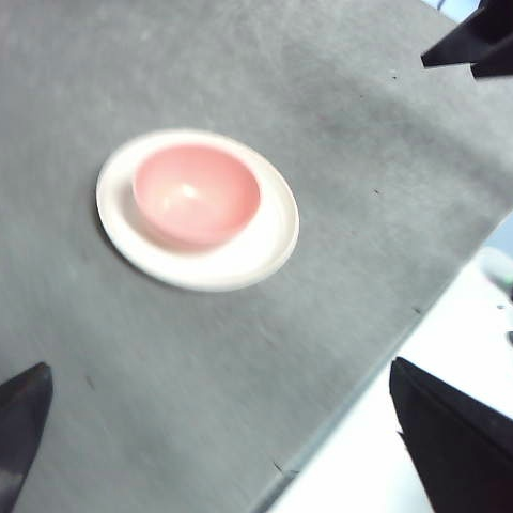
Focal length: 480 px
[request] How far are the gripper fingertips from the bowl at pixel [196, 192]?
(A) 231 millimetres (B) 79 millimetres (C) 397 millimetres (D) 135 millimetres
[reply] (C) 397 millimetres
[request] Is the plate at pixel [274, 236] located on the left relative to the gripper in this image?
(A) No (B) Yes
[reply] (A) No
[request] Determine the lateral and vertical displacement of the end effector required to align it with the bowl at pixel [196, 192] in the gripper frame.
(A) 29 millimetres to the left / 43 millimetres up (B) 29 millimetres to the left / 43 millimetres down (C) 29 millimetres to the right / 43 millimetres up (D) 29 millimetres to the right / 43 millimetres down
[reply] (B) 29 millimetres to the left / 43 millimetres down
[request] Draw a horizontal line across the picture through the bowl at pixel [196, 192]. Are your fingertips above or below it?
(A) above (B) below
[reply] (B) below
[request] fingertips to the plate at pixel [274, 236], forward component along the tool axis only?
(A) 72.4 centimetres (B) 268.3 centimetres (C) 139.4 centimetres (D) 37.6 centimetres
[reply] (D) 37.6 centimetres
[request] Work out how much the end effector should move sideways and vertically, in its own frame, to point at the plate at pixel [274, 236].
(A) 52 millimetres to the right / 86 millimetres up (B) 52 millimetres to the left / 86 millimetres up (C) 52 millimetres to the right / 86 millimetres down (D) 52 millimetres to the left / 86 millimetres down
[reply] (C) 52 millimetres to the right / 86 millimetres down
